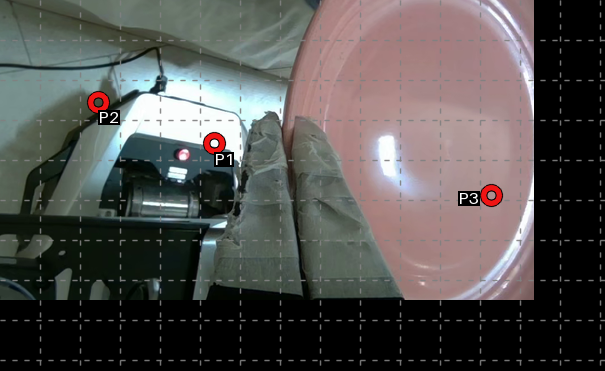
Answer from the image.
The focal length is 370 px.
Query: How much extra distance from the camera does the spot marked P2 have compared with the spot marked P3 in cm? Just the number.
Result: 75.8
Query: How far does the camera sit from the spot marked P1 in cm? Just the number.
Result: 88.0
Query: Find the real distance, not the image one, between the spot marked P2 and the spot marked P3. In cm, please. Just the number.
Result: 95.3
